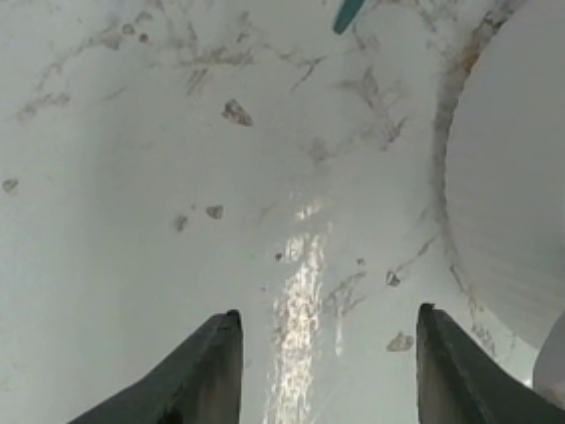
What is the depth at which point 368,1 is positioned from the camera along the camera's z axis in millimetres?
275

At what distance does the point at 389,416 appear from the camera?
0.969 feet

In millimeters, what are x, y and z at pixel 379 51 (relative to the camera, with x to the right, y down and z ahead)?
(34, -57, 278)

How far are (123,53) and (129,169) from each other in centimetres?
3.7

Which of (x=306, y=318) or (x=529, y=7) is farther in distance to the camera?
(x=306, y=318)

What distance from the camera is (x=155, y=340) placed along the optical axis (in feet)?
0.881

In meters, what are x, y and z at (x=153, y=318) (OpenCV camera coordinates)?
(-0.043, 0.036, 0.268)

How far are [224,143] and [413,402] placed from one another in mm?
122

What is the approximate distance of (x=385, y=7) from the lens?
10.89 inches

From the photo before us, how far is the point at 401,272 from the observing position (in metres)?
0.290

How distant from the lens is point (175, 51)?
260 mm

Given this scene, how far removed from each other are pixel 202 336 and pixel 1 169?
14.7 cm

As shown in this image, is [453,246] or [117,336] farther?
[453,246]

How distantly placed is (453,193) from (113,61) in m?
0.121

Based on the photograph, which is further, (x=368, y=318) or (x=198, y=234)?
(x=368, y=318)

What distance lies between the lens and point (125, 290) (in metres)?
0.264

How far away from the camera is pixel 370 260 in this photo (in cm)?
28.6

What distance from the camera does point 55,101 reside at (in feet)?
0.827

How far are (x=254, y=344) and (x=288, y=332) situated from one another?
13 millimetres

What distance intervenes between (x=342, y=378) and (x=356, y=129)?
0.091 m

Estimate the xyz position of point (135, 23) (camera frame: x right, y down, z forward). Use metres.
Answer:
(-0.046, -0.060, 0.256)
